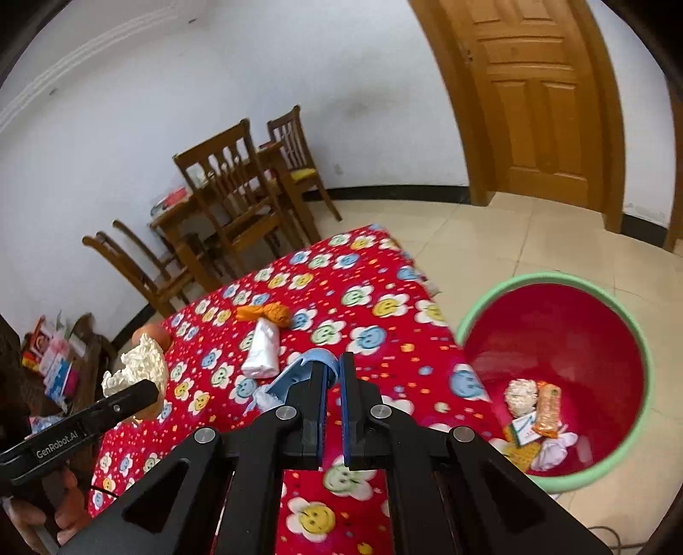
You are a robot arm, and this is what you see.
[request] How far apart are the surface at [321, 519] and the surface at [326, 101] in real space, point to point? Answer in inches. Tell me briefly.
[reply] Measured in 3D, the distance from the surface at [321, 519] to the surface at [326, 101] is 84.3 inches.
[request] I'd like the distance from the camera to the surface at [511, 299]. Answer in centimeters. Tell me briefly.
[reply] The camera is separated from the surface at [511, 299] by 26.4 centimeters.
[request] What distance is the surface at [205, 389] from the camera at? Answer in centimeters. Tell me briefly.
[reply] From the lens, the surface at [205, 389] is about 28.7 centimeters away.
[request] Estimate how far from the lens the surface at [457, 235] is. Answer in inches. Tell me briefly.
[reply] The distance from the camera to the surface at [457, 235] is 50.0 inches.
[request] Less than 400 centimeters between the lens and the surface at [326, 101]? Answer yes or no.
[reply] yes
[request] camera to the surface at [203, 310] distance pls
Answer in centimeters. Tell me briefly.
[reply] The surface at [203, 310] sits 45.6 centimeters from the camera.
